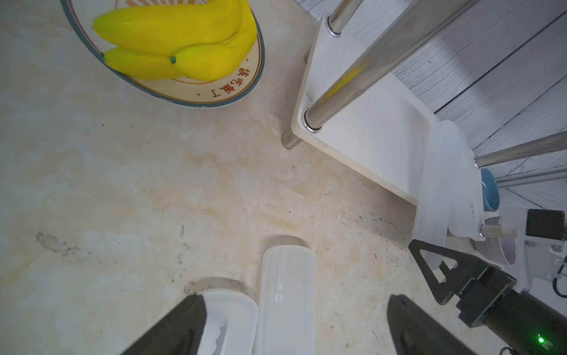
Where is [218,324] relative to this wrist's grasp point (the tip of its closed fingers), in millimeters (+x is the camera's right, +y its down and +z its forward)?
(-78, 87, 119)

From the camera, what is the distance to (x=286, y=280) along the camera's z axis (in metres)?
0.24

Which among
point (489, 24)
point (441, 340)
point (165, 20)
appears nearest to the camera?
point (441, 340)

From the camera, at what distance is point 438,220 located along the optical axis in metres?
0.32

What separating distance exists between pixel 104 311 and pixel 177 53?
22.5cm

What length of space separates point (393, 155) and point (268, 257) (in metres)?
0.24

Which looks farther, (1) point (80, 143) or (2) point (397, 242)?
(2) point (397, 242)

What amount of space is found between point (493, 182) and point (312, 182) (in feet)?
1.97

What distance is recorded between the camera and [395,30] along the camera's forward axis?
140mm

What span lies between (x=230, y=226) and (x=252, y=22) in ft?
0.76

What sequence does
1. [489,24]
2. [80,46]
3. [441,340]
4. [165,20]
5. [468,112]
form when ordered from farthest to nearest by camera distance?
[468,112]
[489,24]
[80,46]
[165,20]
[441,340]

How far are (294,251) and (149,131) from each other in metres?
0.21

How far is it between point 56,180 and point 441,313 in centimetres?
62.4

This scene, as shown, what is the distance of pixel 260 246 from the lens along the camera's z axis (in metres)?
0.25

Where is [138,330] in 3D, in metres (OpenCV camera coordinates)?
(-0.139, 0.121, 0.181)

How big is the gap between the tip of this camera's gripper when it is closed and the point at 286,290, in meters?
0.16

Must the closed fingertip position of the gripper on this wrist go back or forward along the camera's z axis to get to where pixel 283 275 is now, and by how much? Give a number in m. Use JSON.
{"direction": "forward", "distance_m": 0.144}

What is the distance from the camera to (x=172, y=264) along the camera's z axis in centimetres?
20.3

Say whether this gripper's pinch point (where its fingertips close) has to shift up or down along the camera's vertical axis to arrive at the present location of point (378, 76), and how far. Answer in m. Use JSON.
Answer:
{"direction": "up", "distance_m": 0.136}

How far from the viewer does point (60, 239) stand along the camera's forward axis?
6.59 inches

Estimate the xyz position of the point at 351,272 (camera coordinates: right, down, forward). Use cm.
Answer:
(9.7, 12.5, 31.4)

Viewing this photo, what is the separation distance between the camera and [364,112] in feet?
0.97

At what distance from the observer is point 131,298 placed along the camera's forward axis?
0.600 feet

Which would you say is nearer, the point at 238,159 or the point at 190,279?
the point at 190,279

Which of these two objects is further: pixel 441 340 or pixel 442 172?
pixel 442 172

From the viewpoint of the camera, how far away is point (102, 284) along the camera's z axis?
0.574 ft

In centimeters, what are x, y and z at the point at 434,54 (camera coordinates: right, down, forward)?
(29.8, -25.9, 41.1)
